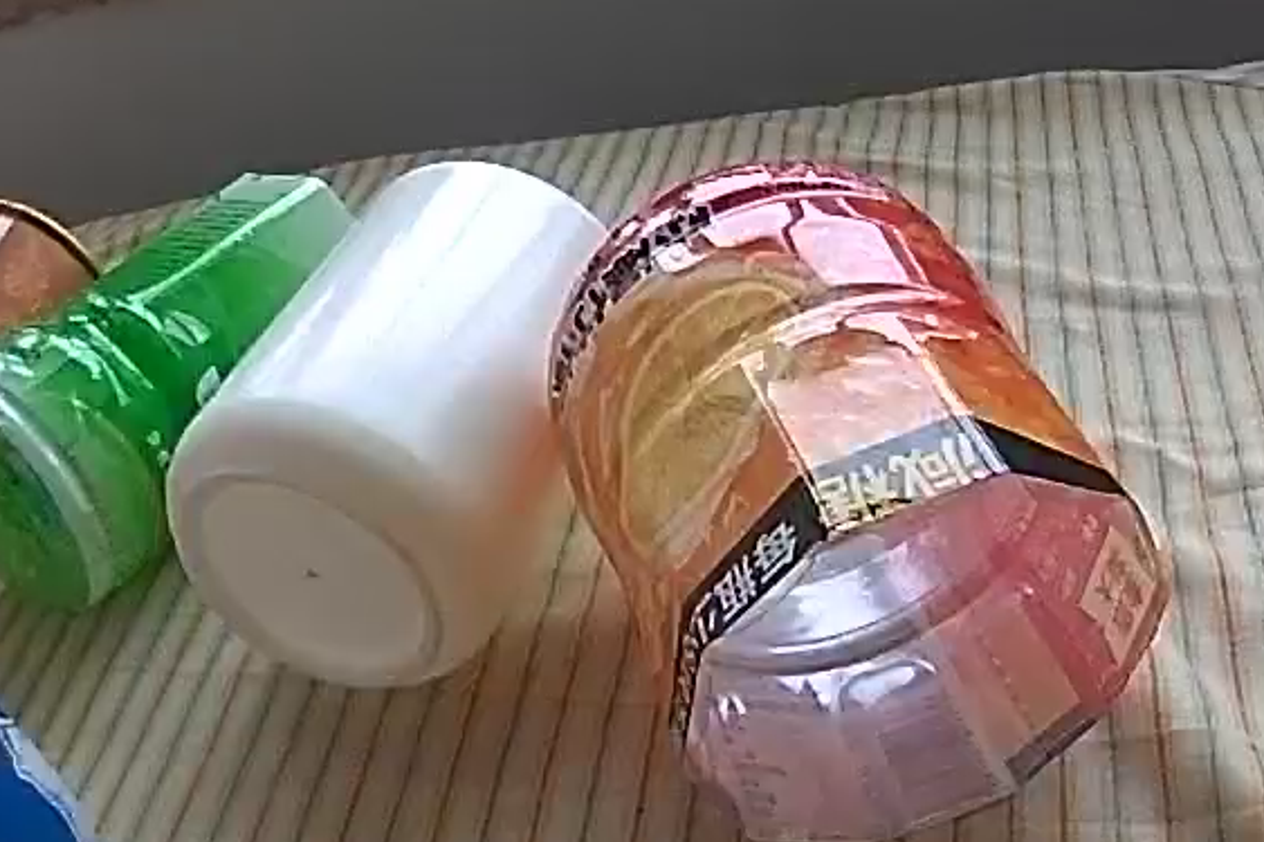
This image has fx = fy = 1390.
Could you estimate how far the plastic jar at 890,578 is from the camera?
A. 19 cm
B. 12 cm
A. 19 cm
How broad is the plastic jar at 890,578?
A. 7 cm
B. 14 cm
C. 25 cm
A. 7 cm
Work out how long the plastic jar at 890,578 is.
A. 17 cm
B. 8 cm
C. 12 cm
C. 12 cm
